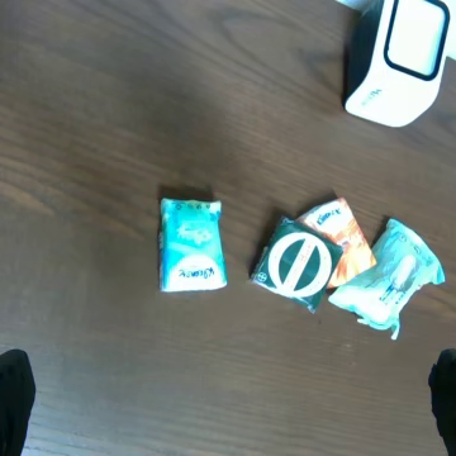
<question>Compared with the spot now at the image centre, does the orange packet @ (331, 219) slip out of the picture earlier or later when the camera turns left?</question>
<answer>earlier</answer>
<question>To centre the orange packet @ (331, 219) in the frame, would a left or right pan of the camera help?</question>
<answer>right</answer>
